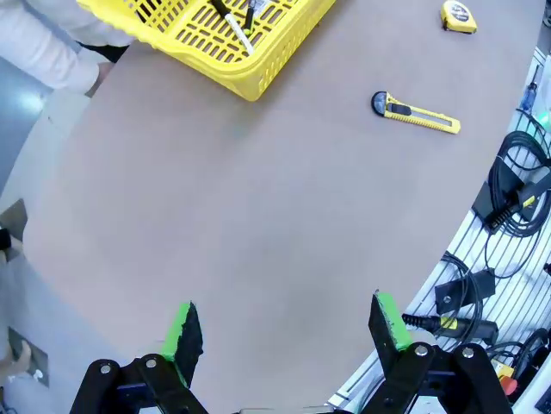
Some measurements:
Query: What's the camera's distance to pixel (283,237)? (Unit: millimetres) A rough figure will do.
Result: around 421 mm
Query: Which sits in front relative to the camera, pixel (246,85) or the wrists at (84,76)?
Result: pixel (246,85)
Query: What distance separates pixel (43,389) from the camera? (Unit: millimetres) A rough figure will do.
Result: around 1372 mm
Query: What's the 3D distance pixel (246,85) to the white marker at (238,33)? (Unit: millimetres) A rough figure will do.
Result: around 158 mm
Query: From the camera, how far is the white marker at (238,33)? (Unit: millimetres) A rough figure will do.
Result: around 403 mm
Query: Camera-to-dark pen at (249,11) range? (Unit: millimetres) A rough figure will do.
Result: around 406 mm
